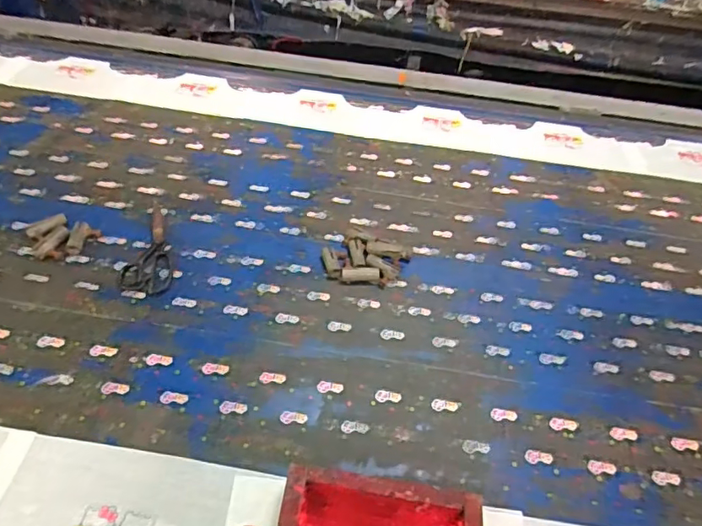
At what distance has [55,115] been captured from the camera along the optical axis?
109.6 centimetres

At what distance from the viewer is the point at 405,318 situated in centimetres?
78.5

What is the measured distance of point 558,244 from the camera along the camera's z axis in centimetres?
94.7

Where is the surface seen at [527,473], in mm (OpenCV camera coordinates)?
(211, 252, 638)

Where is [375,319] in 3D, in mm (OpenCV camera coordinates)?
(36, 83, 778)

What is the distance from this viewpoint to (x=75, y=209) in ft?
2.883

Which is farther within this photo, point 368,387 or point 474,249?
point 474,249

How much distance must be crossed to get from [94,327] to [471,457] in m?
0.523

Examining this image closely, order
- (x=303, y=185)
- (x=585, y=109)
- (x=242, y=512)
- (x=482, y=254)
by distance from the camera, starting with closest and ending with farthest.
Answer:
(x=242, y=512) < (x=482, y=254) < (x=303, y=185) < (x=585, y=109)

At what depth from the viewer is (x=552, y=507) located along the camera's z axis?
619 mm

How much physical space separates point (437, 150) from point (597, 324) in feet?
1.604

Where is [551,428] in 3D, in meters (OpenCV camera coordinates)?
(0.255, 0.211, 0.679)

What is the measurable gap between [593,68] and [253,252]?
1.643 metres

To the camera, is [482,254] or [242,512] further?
[482,254]

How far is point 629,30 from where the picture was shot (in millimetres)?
1886

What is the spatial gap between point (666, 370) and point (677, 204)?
446mm

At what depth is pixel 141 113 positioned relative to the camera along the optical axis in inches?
44.94

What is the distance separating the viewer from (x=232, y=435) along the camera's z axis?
0.626m

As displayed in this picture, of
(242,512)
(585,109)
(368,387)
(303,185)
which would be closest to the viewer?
(242,512)

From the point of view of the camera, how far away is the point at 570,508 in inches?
24.37

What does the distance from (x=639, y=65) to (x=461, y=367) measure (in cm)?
186.1

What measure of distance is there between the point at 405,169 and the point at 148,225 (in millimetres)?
501
